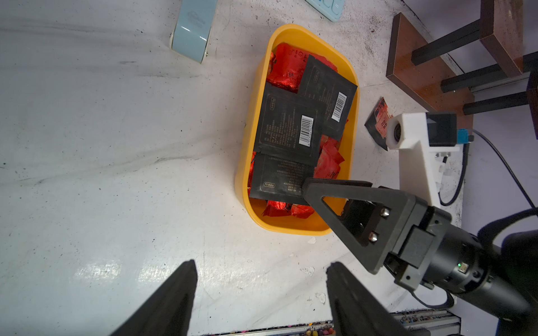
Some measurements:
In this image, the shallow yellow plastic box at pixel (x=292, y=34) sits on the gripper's right.
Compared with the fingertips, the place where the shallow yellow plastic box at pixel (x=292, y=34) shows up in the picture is higher.
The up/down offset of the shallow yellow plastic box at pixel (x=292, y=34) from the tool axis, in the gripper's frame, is 119 mm up.
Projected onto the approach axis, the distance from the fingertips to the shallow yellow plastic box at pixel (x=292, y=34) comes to 222 mm.
